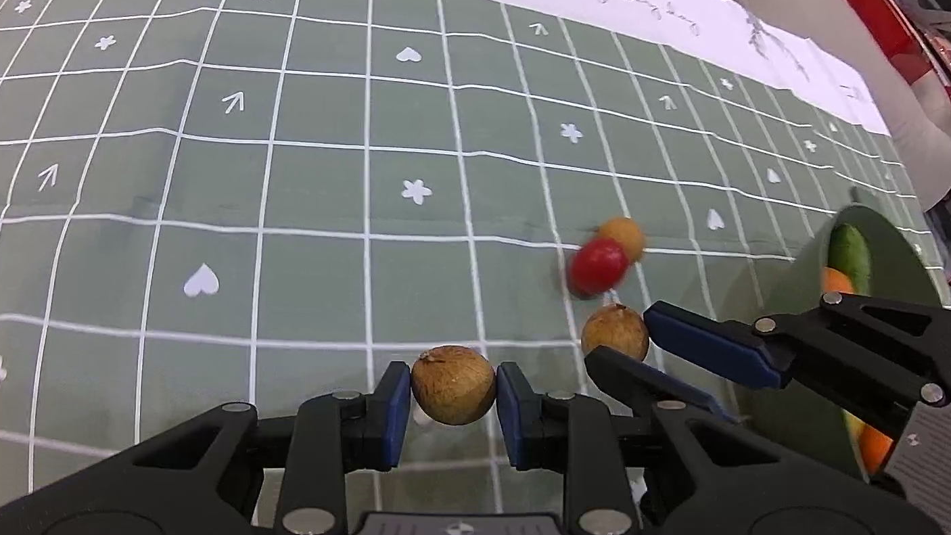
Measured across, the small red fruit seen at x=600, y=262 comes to 0.031 m.
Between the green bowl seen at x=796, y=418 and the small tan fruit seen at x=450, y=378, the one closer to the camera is the small tan fruit.
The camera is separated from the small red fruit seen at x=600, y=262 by 0.224 m.
